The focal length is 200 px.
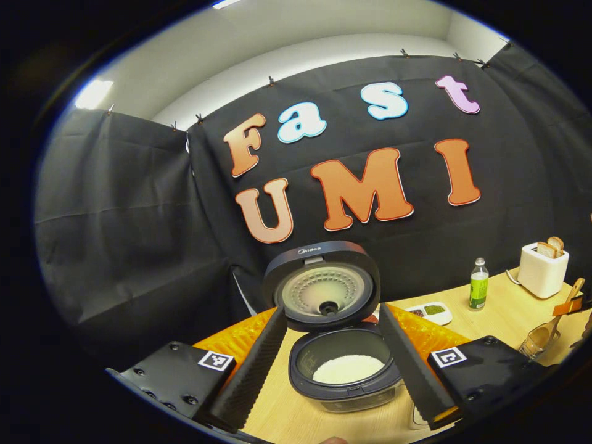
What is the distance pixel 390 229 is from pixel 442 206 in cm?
23.4

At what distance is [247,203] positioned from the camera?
37.27 inches

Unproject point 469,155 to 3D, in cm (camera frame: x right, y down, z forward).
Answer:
(66.2, -30.7, 50.4)

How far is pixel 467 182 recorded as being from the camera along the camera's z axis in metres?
0.538

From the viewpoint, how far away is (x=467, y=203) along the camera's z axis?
21.65 inches

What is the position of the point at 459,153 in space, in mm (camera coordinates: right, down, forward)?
(619, -315, 526)

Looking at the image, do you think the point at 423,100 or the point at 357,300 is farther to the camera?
the point at 423,100

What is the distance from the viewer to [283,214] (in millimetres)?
863

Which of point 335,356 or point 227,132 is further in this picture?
point 227,132

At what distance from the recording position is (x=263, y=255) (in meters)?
0.976

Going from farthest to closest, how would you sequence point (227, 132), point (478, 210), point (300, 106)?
point (227, 132) → point (300, 106) → point (478, 210)

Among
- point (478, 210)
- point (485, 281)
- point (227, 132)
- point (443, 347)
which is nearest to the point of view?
point (443, 347)

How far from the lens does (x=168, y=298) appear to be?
65.4 cm

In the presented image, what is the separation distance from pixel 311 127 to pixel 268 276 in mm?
724

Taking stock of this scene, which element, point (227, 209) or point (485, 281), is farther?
point (227, 209)

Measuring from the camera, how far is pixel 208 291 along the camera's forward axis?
0.883 m

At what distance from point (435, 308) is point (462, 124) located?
83.4 cm

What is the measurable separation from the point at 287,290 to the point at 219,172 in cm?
92.6

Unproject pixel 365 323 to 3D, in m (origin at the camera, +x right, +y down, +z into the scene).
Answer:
(0.158, 0.282, 0.399)

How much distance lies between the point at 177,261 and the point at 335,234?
2.406 ft

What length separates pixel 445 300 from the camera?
519mm

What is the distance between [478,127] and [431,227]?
1.792ft

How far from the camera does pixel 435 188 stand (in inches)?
23.21
